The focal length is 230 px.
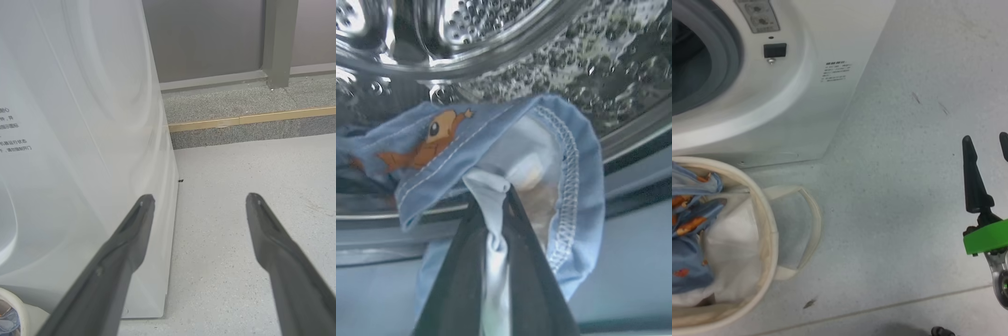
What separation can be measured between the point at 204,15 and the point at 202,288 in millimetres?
1023

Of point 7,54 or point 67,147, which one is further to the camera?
point 67,147

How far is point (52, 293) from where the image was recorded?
0.393 metres

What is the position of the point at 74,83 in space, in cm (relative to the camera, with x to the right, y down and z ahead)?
(-8.9, -8.2, 23.4)

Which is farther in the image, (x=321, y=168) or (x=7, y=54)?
(x=321, y=168)

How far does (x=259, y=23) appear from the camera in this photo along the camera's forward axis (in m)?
0.950

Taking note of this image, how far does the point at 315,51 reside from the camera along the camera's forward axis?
966mm

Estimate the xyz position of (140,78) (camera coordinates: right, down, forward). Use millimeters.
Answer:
(-51, -170, 447)

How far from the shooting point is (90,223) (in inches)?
10.58

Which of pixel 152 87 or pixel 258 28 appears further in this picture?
pixel 258 28

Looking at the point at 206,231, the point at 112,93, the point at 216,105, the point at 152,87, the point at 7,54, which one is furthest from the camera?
the point at 216,105

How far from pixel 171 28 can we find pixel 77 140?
3.163 ft

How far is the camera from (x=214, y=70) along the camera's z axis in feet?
3.575

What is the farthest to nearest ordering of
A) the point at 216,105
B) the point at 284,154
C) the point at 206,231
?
the point at 216,105, the point at 284,154, the point at 206,231

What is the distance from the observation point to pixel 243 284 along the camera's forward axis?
0.495 meters

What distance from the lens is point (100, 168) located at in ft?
0.892

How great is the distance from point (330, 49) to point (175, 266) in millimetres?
1140

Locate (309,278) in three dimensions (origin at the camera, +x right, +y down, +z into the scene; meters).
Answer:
(0.042, 0.033, 0.063)

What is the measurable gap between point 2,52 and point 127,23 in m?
0.285

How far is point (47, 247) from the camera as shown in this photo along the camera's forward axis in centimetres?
30.7

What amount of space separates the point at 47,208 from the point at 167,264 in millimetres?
351

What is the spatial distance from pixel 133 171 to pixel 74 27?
201mm

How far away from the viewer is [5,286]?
39.1cm
